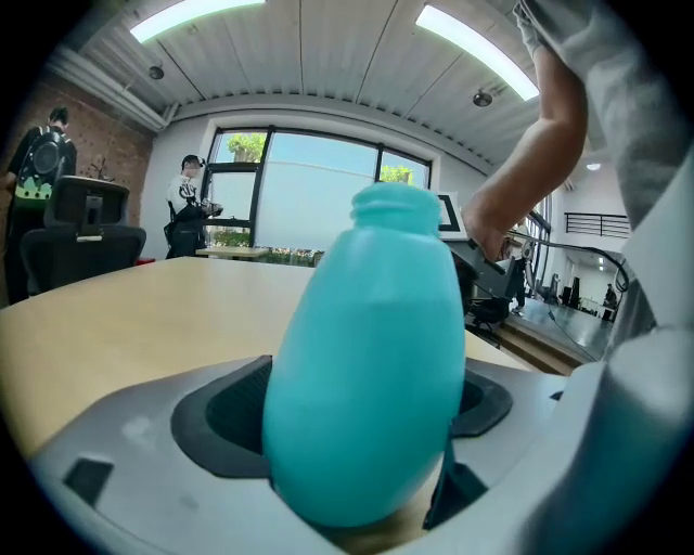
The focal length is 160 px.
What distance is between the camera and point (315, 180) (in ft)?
6.994

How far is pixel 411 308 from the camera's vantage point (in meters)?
0.097

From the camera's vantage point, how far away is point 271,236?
2.190 meters

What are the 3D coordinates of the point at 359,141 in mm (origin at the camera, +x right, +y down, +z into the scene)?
(136, -2049, 2072)

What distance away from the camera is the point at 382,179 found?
2295mm

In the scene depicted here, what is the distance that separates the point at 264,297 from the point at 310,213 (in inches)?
83.41

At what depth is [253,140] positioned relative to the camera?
1.810 meters

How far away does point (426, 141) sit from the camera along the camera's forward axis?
6.294 ft

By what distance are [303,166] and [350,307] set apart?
261.9 cm

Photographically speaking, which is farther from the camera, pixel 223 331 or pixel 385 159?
pixel 385 159

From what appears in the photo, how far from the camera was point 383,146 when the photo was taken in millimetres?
2135

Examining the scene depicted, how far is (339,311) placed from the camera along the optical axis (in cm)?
9.9

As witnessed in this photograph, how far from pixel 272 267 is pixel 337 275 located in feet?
2.250

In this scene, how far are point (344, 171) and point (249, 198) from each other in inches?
56.44

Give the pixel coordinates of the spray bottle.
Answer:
(369, 369)

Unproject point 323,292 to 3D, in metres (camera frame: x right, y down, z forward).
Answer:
(-0.017, 0.010, 0.102)

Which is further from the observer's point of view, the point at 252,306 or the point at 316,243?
the point at 316,243

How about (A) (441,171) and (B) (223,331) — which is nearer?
(B) (223,331)
